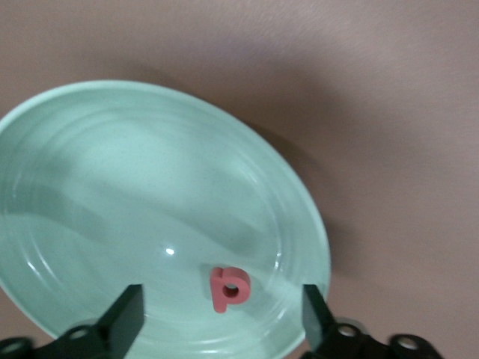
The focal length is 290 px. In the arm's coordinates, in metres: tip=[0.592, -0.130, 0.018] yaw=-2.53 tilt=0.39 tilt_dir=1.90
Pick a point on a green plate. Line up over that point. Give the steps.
Green plate: pixel (133, 182)
Going straight down, the gripper lands at: (226, 277)
Offset right in the image ≈ -0.050 m
Offset up in the image ≈ 0.059 m
Image right, in the arm's axes = (cos(yaw), sin(yaw)) = (cos(-2.53), sin(-2.53)) = (-0.819, -0.574)
Image up, in the arm's axes = (-sin(yaw), cos(yaw)) = (0.574, -0.819)
Move = offset right × image right + offset up × image up = -0.050 × (-0.819, -0.574) + 0.059 × (0.574, -0.819) = (0.075, -0.020) m
Goal = tip + move = (0.592, -0.130) + (0.075, -0.020) = (0.667, -0.150) m
Length of the move = √(0.075² + (-0.020)²) = 0.078 m
Lined up already (within 0.02 m)? 0.078 ≥ 0.02, so no
